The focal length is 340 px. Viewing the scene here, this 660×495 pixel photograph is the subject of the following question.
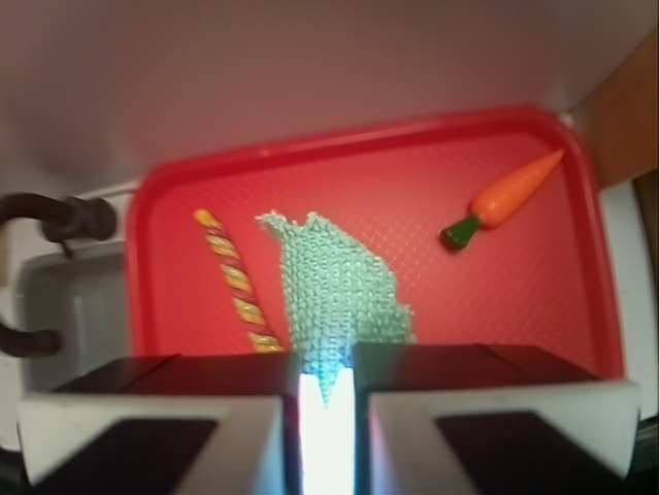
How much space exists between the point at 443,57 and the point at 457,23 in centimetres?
2.9

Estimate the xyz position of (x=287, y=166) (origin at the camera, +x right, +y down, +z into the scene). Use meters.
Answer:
(-0.024, -0.079, 0.314)

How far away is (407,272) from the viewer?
0.946 feet

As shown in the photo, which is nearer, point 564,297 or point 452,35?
point 452,35

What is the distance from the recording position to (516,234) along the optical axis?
27.8cm

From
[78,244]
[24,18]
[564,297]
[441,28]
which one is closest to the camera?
[24,18]

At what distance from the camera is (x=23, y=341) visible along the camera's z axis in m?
0.252

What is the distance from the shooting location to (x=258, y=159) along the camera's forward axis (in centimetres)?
30.8

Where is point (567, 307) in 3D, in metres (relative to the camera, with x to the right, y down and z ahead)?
(0.209, 0.046, 0.267)

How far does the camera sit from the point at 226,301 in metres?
0.310

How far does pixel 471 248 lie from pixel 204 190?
24.7 centimetres

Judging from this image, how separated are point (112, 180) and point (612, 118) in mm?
450

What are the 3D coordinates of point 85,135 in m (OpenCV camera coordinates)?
(-0.184, -0.094, 0.262)

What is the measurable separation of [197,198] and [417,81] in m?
0.216

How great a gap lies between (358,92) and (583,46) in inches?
6.03

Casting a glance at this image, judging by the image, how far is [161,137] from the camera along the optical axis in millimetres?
278

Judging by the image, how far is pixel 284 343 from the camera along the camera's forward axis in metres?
0.296

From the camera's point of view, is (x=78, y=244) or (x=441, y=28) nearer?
(x=441, y=28)

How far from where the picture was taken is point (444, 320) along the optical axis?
0.280 metres

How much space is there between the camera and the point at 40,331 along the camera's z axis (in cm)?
26.6

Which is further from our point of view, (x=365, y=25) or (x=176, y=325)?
(x=176, y=325)

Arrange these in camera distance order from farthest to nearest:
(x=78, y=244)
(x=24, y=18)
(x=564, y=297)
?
1. (x=78, y=244)
2. (x=564, y=297)
3. (x=24, y=18)

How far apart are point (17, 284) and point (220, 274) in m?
0.256
